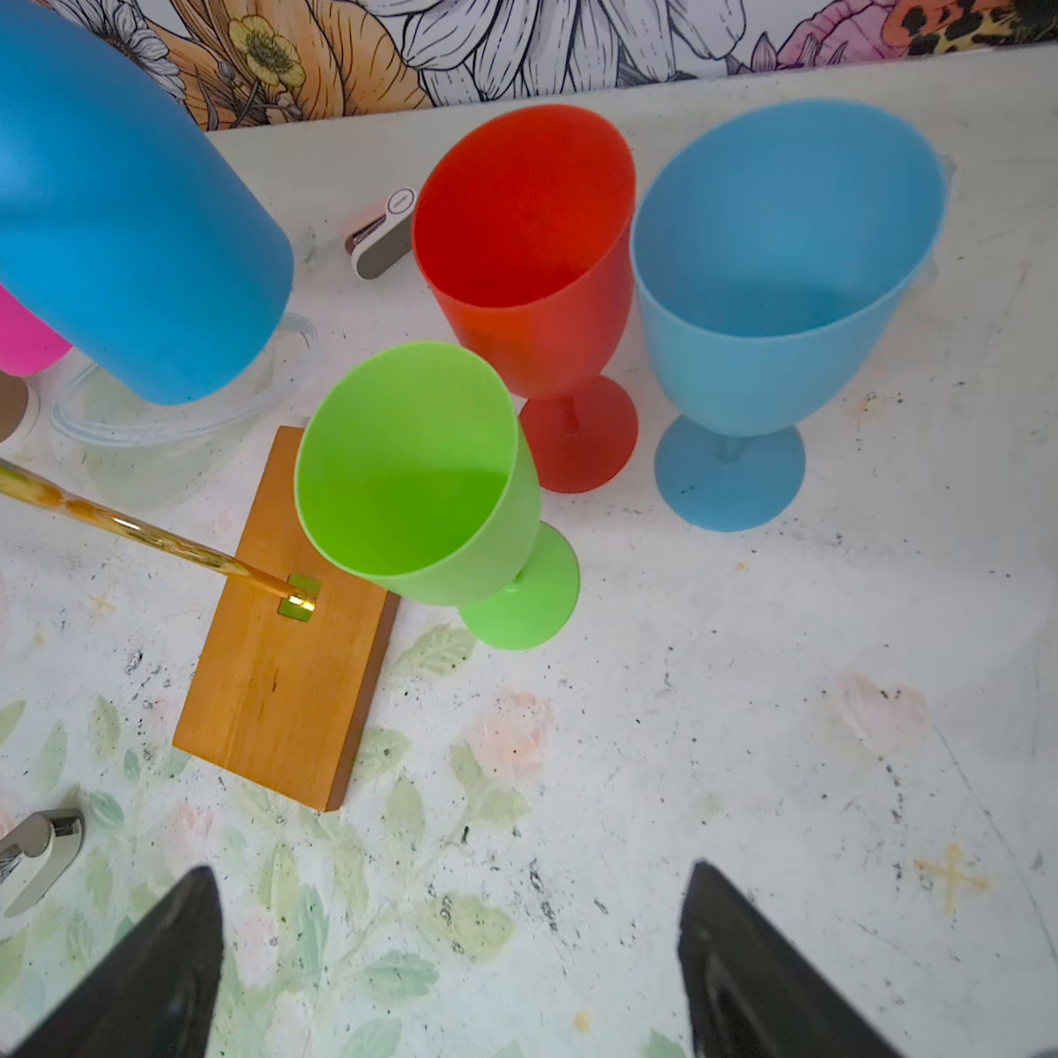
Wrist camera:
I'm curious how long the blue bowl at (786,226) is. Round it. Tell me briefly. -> End to end, the blue bowl at (786,226) spans about 18 cm.
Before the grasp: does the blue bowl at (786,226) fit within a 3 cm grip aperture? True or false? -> false
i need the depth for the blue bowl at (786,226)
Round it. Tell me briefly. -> Along the camera's viewing axis, the blue bowl at (786,226) is 22 cm out.
